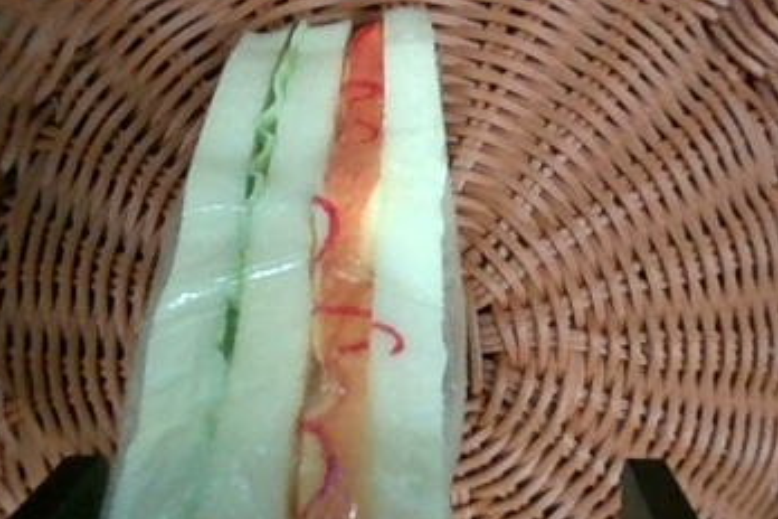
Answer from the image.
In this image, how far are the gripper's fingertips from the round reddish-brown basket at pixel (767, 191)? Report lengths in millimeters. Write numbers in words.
One hundred twenty-six millimetres.

